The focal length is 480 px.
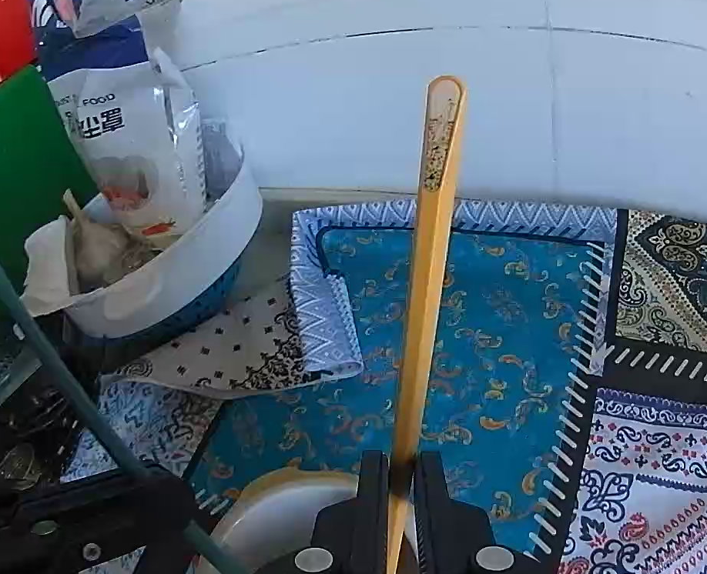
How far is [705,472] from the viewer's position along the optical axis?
0.190 m

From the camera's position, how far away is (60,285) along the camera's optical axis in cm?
28.7

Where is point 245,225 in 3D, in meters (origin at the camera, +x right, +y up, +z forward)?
(-0.076, 0.044, 0.327)

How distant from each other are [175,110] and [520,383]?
0.261m

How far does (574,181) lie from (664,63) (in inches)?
3.99

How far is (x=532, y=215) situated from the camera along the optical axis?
28.4 centimetres

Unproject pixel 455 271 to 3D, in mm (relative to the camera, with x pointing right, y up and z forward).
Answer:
(74, 12, 341)

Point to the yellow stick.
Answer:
(425, 304)

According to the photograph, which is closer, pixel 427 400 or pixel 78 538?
pixel 78 538

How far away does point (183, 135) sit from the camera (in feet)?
0.866

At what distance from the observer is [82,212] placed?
0.357 meters

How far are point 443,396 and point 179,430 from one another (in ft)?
0.604

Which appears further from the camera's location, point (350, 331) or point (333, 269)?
point (333, 269)

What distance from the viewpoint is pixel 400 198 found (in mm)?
344

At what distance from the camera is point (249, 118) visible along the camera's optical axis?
361mm

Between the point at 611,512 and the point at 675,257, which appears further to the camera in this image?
the point at 675,257

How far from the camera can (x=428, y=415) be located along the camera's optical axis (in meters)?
0.267

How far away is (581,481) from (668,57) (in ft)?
0.766
